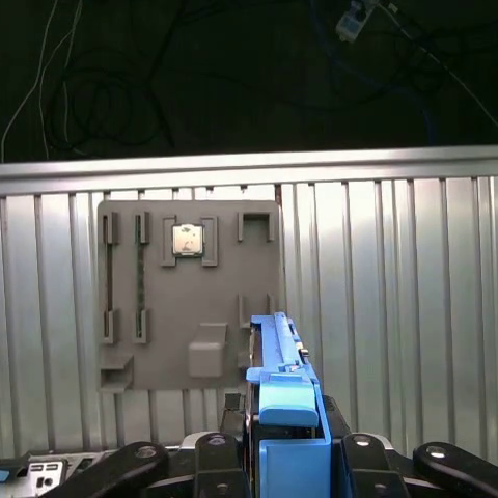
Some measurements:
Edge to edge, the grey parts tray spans 203 millimetres.
